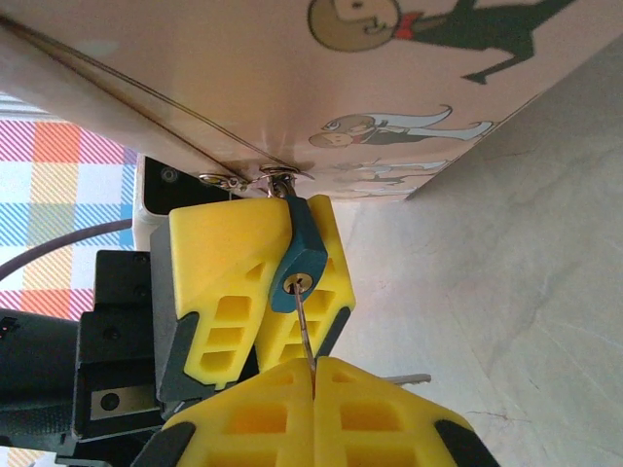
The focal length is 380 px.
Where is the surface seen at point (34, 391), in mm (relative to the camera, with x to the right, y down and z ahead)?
(-129, 74, 180)

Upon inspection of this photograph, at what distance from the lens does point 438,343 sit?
0.637 feet

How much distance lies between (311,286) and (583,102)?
0.323 feet

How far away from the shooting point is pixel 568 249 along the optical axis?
0.391ft

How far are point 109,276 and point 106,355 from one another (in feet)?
0.098

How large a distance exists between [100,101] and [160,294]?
0.070 m

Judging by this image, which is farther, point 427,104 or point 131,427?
point 131,427

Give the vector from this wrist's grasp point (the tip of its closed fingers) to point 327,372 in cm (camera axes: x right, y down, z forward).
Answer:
(0.3, -0.6, -1.1)

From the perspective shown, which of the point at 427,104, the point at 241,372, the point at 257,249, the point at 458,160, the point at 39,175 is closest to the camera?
the point at 427,104

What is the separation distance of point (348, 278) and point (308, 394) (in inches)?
2.04

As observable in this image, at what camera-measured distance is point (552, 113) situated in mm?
125

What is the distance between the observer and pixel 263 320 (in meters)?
0.125

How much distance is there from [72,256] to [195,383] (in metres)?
0.783

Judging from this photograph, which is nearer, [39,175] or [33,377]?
[33,377]

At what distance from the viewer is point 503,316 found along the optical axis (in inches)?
5.80

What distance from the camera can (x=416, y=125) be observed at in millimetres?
81

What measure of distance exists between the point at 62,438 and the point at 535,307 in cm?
24.4

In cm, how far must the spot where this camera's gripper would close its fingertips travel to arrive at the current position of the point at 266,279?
2.8

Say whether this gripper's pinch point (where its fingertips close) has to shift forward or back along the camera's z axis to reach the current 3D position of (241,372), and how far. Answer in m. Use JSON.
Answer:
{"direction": "forward", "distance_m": 0.040}

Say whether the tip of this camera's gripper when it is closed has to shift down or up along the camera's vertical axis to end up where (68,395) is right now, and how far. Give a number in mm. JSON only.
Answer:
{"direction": "down", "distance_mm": 44}

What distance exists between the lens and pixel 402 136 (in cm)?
8.9

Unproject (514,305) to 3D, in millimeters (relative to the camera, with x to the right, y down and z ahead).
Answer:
(78, 26, 142)

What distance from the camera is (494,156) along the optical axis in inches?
6.03

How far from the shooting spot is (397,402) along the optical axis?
0.227 ft

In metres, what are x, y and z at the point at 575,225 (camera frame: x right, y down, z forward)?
(0.083, -0.003, 0.116)

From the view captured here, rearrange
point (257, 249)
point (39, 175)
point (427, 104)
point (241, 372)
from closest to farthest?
1. point (427, 104)
2. point (257, 249)
3. point (241, 372)
4. point (39, 175)
